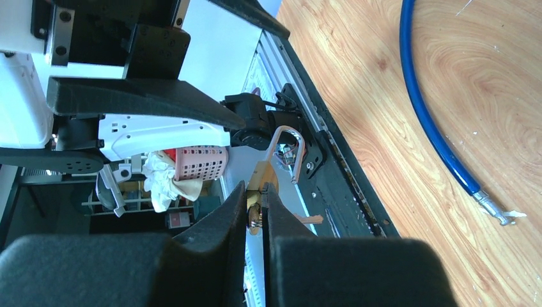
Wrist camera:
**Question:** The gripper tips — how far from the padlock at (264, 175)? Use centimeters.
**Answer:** Roughly 0.9 cm

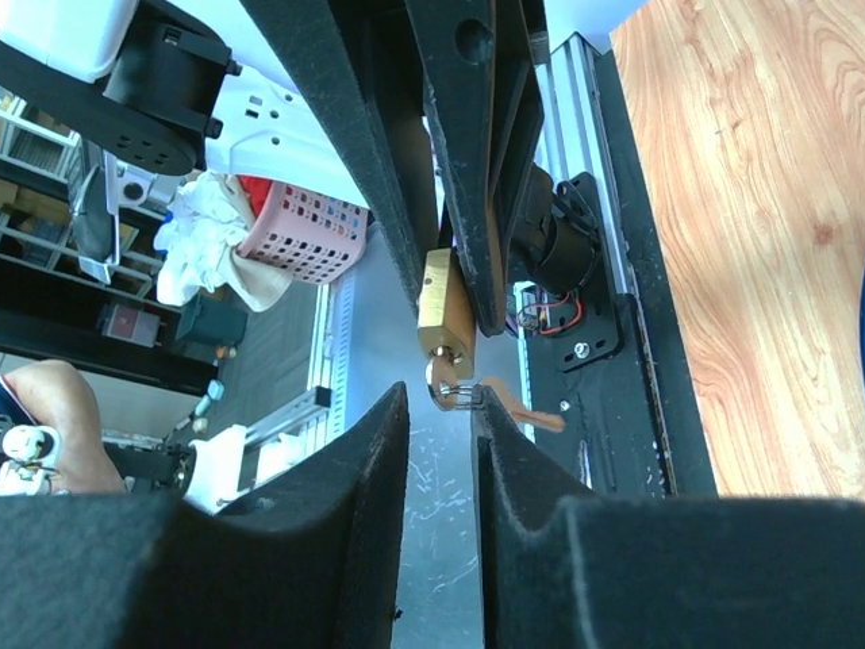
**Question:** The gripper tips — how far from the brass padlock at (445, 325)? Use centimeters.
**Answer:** Roughly 1.9 cm

